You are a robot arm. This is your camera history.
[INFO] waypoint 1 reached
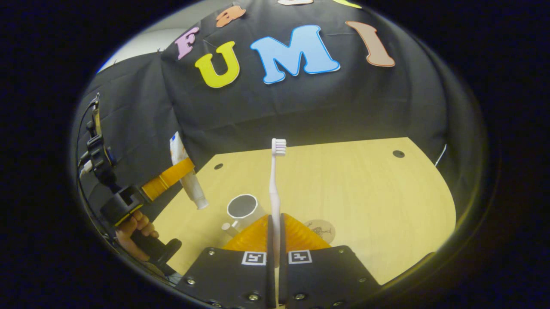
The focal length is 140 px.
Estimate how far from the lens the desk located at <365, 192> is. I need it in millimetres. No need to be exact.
~299 mm.
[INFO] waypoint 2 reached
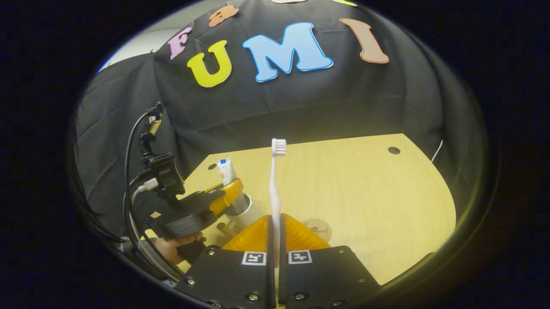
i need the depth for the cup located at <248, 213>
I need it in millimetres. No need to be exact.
~235 mm.
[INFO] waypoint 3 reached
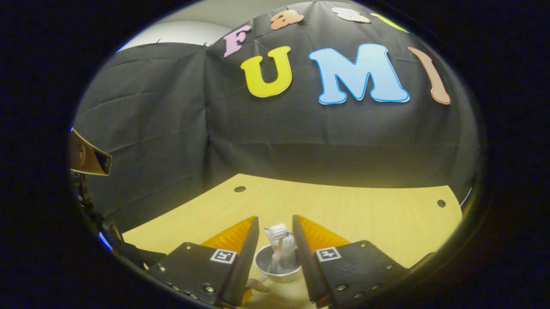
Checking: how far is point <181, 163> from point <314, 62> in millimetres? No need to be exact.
~993 mm.
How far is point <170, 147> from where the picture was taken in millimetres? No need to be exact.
~695 mm.
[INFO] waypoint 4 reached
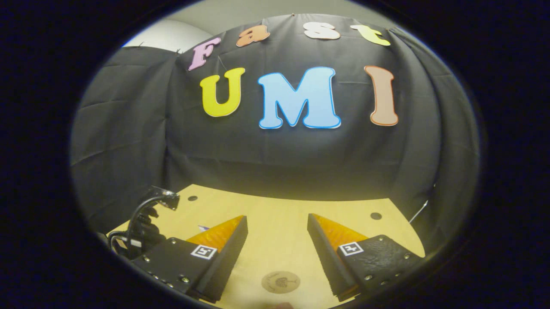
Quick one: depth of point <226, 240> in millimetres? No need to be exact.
~87 mm.
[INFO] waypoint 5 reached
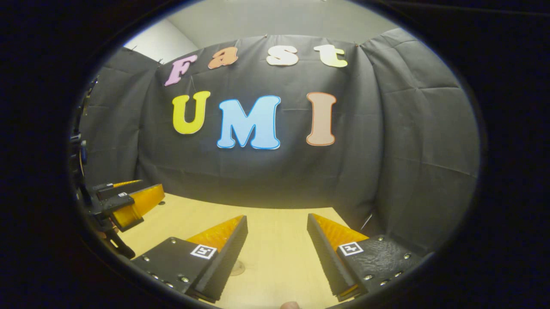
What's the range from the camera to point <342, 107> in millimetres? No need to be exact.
~614 mm.
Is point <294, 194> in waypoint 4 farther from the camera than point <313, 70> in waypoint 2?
Yep.
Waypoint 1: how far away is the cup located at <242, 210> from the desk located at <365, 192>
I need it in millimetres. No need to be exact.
~315 mm.
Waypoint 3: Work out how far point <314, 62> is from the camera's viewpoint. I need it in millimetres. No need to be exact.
~445 mm.
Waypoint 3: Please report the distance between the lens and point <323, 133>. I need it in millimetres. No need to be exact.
~534 mm.
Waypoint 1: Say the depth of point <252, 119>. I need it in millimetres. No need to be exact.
~725 mm.
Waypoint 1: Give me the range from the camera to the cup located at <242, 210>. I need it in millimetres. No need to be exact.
~286 mm.
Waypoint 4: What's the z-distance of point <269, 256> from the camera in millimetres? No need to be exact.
~295 mm.
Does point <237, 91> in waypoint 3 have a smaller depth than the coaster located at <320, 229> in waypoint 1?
Nope.
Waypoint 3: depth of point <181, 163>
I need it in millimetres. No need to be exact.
~760 mm.
